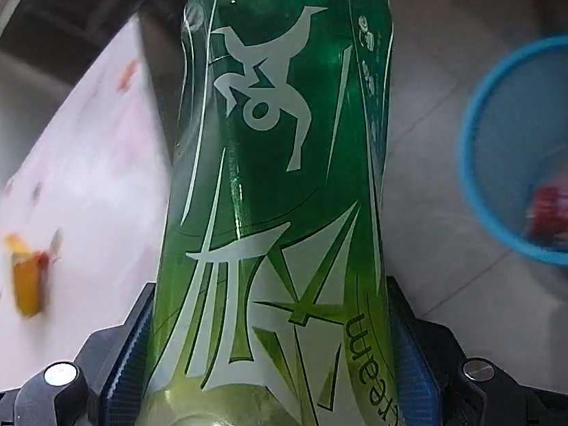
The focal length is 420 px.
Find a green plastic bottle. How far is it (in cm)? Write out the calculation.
Pixel: (277, 203)
Edge pixels: (158, 272), (384, 272)
Span in the image = 384 - 158 = 226 px
Actual span ≈ 5.4 cm
Depth = focal length · actual span / span in the image = 420 · 5.4 / 226 = 10.0 cm
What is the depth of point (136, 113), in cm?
38.8
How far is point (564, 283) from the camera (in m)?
0.46
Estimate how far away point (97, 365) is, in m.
0.08
